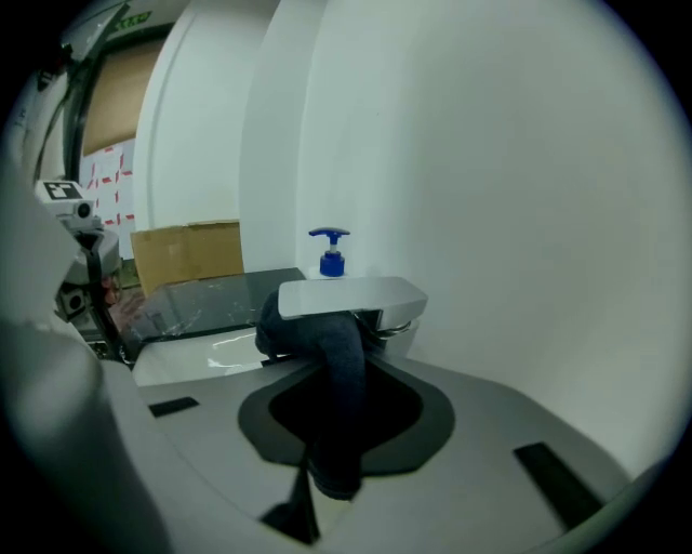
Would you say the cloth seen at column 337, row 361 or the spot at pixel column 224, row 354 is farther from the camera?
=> the spot at pixel column 224, row 354
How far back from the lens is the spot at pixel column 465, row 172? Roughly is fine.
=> approx. 0.11 metres
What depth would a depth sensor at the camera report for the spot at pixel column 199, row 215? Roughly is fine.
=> approx. 0.65 metres
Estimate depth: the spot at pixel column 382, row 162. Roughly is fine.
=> approx. 0.20 metres
